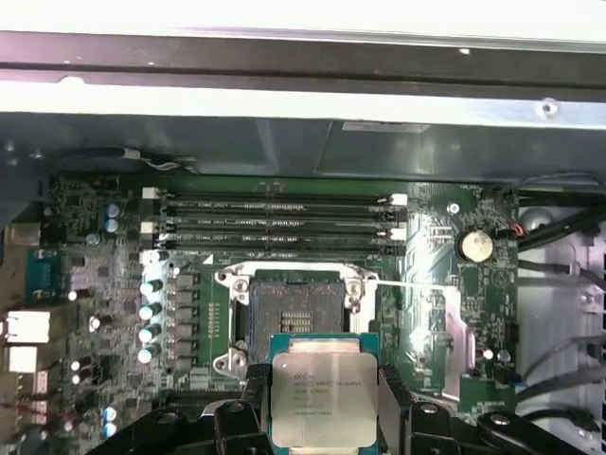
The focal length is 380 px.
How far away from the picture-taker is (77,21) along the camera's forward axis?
86 millimetres

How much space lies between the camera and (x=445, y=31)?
0.089 m

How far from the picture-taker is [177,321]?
0.234m

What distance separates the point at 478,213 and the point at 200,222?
178 mm

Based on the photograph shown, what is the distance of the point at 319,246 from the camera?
236mm

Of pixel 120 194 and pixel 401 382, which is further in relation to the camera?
pixel 120 194

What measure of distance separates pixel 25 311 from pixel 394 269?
0.706 ft

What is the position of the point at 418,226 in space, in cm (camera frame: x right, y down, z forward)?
(7.5, -0.3, 24.0)

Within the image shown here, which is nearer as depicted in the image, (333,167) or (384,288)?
(333,167)

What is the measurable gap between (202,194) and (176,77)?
5.91 inches

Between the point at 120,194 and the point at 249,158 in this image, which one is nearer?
the point at 249,158

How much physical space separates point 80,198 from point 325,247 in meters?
0.157

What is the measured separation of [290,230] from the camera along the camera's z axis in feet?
0.774

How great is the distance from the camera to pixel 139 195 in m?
0.235

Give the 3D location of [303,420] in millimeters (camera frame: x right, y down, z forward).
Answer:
(1, 76, 150)

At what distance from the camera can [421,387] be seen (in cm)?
23.9

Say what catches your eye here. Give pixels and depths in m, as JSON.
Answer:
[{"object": "motherboard", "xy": [436, 313], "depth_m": 0.240}]

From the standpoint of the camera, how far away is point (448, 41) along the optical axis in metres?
0.089
